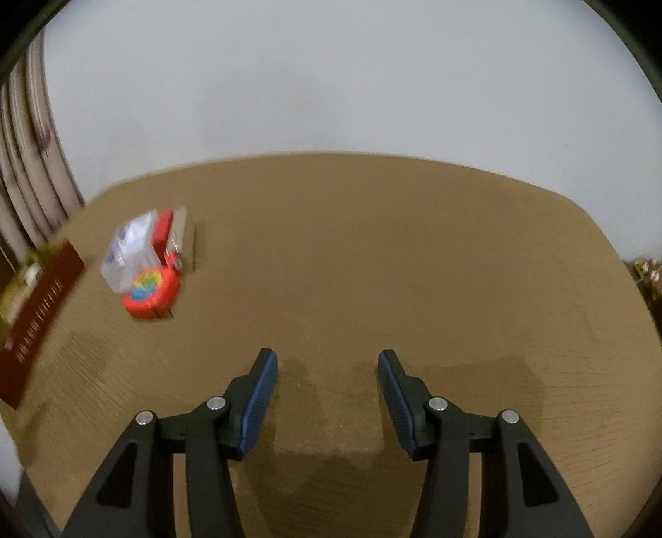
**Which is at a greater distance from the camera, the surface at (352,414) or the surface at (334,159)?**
the surface at (334,159)

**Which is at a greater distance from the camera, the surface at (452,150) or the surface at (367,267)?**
the surface at (452,150)

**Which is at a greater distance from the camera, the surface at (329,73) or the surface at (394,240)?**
the surface at (329,73)

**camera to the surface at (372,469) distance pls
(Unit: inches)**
about 3.7 inches

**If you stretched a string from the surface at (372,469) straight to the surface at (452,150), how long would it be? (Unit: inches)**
about 16.4 inches

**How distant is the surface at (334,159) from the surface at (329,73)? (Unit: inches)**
about 5.9 inches

